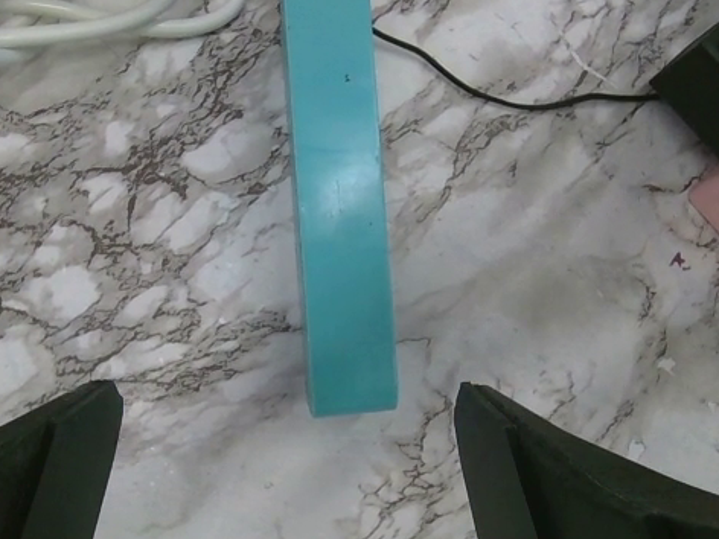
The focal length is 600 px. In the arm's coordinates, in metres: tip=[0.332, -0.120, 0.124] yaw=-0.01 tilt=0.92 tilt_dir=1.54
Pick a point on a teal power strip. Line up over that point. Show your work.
Teal power strip: pixel (329, 43)
Going straight down, the gripper lands at: (289, 380)
Offset right in the image ≈ 0.015 m
Offset up in the image ≈ 0.120 m
Image right, in the arm's axes = (cos(yaw), sin(yaw)) = (cos(-0.01), sin(-0.01)) = (1.000, -0.010)
Image up, in the arm's axes = (-sin(yaw), cos(yaw)) = (0.010, 1.000)
Move = offset right × image right + offset up × image up = 0.015 × (1.000, -0.010) + 0.120 × (0.010, 1.000) = (0.016, 0.120) m
Goal = tip + move = (0.332, -0.120) + (0.016, 0.120) = (0.348, 0.000) m
Distance to move = √(0.016² + 0.120²) = 0.121 m
Lined up before moving (within 0.02 m)? 0.121 ≥ 0.02, so no
